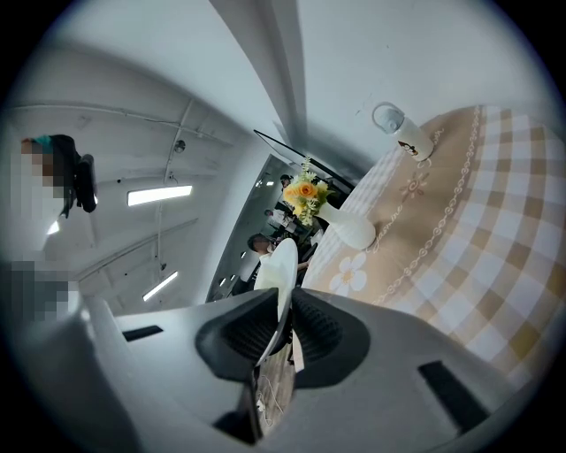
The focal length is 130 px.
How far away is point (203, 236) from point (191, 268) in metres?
1.567

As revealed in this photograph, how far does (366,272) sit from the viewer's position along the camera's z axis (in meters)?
0.330

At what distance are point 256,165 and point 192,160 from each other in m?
1.428

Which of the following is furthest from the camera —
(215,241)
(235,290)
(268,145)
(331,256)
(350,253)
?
(215,241)

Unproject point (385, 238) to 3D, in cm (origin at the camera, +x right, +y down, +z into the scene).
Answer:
(28.8, 4.4, 32.7)

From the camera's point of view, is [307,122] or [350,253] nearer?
[350,253]

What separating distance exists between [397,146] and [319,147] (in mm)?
1292

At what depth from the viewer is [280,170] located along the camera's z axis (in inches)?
147.38

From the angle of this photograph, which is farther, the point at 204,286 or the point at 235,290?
the point at 204,286

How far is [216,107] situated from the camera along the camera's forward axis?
4.659ft

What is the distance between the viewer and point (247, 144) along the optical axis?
291.8 centimetres

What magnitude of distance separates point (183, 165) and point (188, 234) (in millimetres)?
2471

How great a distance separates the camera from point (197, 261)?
4.048 m

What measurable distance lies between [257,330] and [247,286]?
5.646ft

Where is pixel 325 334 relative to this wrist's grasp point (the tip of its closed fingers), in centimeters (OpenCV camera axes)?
(3.2, 1.5, -4.1)

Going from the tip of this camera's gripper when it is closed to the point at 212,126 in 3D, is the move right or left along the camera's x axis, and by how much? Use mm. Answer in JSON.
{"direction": "left", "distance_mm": 1334}

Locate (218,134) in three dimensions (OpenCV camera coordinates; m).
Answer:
(-1.341, -1.828, 2.281)

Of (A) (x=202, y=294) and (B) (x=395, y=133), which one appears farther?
(A) (x=202, y=294)

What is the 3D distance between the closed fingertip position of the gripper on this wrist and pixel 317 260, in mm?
667

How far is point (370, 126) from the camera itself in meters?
0.585

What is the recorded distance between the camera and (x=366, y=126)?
0.622m

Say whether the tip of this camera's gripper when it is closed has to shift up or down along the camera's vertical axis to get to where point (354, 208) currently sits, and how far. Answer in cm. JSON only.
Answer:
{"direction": "up", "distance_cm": 12.9}

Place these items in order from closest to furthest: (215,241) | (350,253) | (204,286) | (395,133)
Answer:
(395,133) → (350,253) → (215,241) → (204,286)

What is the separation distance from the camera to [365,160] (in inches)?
43.16

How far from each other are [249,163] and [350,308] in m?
3.451

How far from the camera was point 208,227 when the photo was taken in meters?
3.649

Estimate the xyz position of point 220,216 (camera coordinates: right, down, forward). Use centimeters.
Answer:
(-177.4, -18.7, 351.0)
